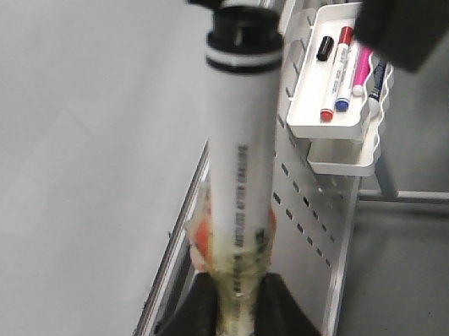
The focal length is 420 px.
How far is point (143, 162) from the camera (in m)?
0.28
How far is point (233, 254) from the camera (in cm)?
10.4
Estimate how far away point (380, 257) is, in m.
1.05
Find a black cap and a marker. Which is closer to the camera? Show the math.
Black cap: pixel (243, 29), depth ≈ 7.3 cm
Marker: pixel (327, 109), depth ≈ 49.2 cm
Compare the depths: 7.3 < 49.2
Closer: black cap
